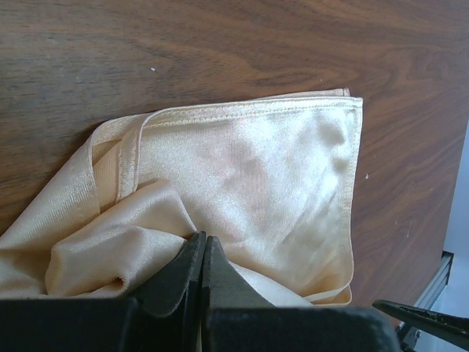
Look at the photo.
Question: Test item: indicate whether the soft peach-orange cloth napkin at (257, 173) is located left or right of the gripper. Reply in plain English.
Answer: Relative to the end effector, the soft peach-orange cloth napkin falls on the right.

